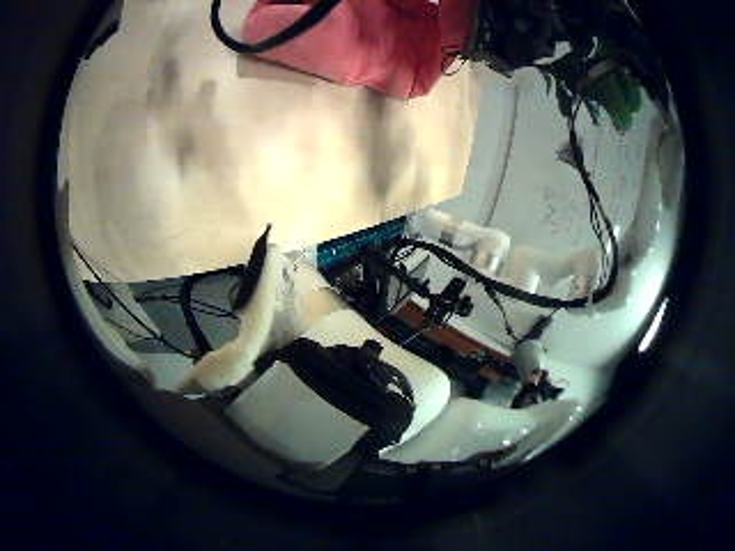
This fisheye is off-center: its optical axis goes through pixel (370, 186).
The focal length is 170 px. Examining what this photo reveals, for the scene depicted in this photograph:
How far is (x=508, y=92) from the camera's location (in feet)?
2.870

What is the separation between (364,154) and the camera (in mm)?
298

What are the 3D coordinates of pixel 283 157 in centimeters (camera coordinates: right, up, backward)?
(-10.9, 3.6, -20.4)

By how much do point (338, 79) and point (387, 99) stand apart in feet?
0.397

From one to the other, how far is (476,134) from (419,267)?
3.603 ft

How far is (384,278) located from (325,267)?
0.991 feet

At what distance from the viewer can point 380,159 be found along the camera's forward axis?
0.330 meters

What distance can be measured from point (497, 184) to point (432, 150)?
90.5 cm

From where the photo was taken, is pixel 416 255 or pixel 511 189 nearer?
pixel 511 189

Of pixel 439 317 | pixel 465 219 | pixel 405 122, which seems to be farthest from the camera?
pixel 465 219

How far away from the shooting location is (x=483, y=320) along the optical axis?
1.097 m

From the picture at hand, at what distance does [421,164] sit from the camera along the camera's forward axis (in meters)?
0.449

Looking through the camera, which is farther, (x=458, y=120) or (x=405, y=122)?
(x=458, y=120)

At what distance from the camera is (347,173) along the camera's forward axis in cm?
28.5

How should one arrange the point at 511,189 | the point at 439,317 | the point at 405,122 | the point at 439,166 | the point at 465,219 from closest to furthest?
the point at 439,317 < the point at 405,122 < the point at 439,166 < the point at 511,189 < the point at 465,219

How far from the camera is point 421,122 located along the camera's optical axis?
0.395 m

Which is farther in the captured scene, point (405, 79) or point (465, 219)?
point (465, 219)

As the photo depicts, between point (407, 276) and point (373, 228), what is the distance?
0.507 feet

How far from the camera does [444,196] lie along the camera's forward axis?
650 mm

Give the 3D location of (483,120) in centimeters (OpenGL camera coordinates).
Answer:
(79.5, 46.0, -103.9)

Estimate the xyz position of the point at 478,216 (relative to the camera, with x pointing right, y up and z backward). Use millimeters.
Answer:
(806, -230, -1150)

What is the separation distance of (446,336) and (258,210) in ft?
5.665

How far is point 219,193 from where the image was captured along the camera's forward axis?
158 mm
